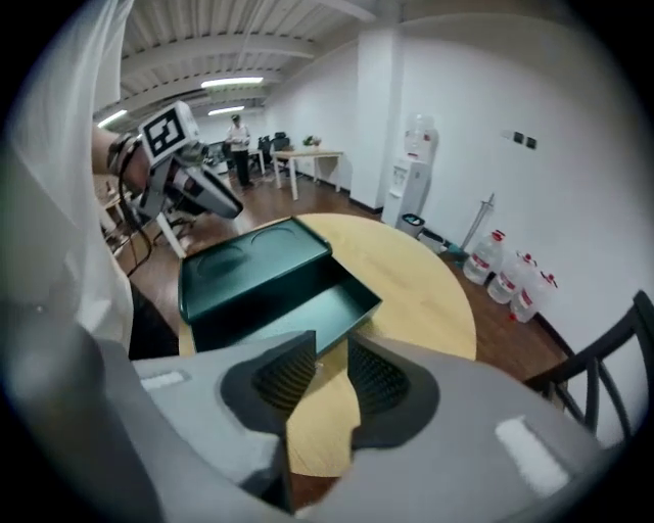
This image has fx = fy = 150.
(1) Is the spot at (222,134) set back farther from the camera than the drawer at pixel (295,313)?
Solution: Yes.
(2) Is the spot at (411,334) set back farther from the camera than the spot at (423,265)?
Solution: No.
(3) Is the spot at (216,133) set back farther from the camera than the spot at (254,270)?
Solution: Yes.
